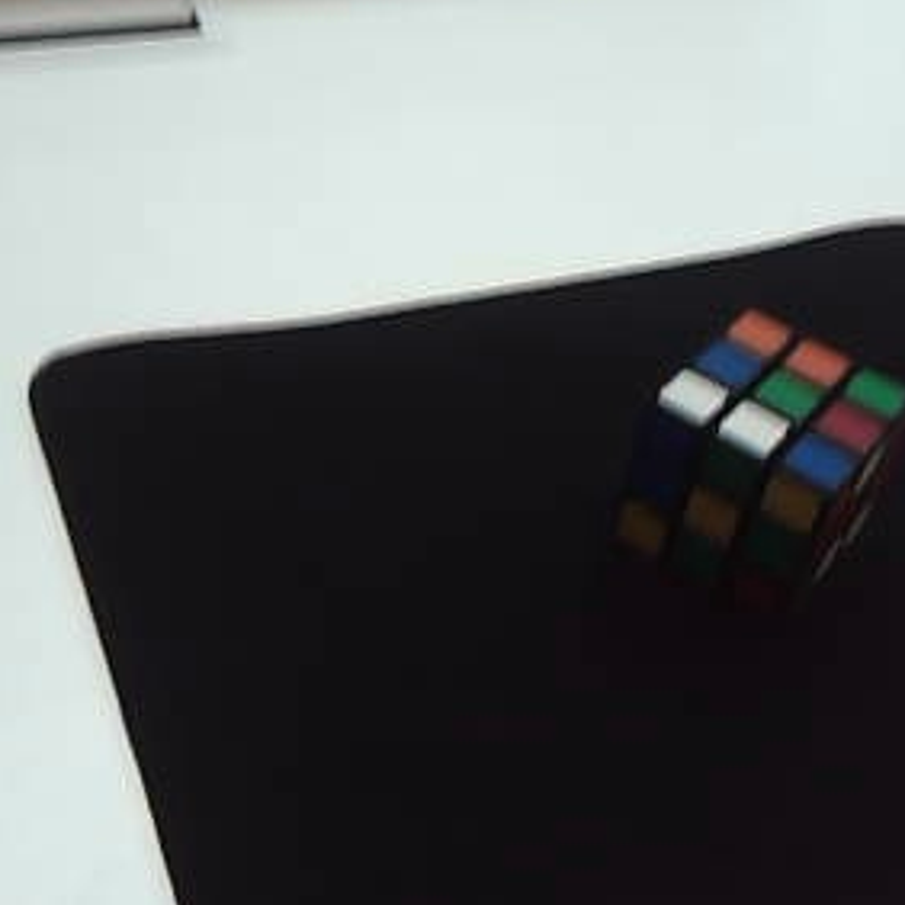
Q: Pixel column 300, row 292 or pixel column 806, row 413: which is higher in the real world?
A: Pixel column 806, row 413.
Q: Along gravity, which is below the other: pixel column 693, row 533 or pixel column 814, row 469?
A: Pixel column 693, row 533.
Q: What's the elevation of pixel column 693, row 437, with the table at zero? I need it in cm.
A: 5.4cm.
